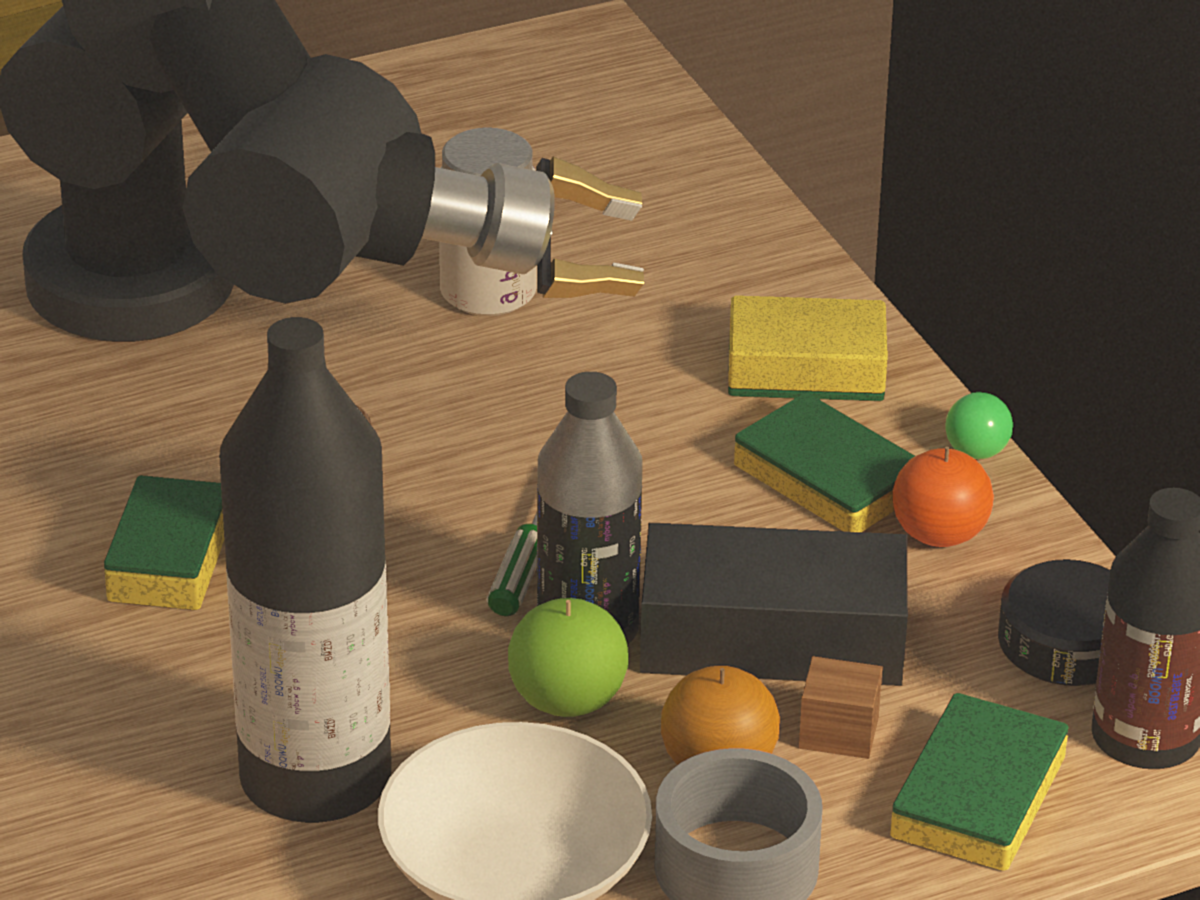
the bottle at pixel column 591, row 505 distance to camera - 7 ft
